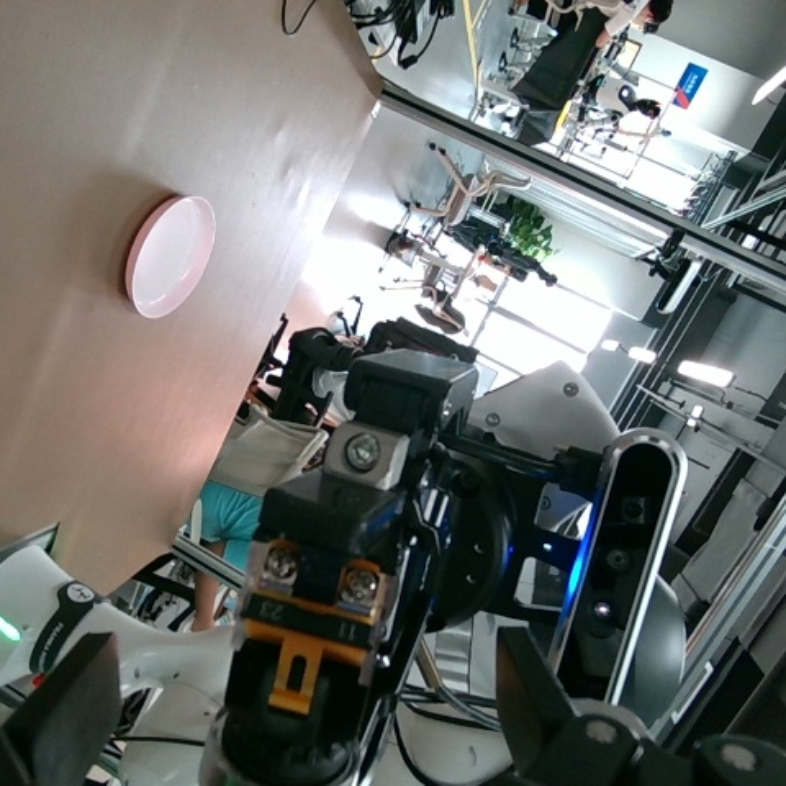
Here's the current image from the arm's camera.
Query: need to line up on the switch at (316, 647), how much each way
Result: That's 1 millimeter to the right and 3 millimeters down.
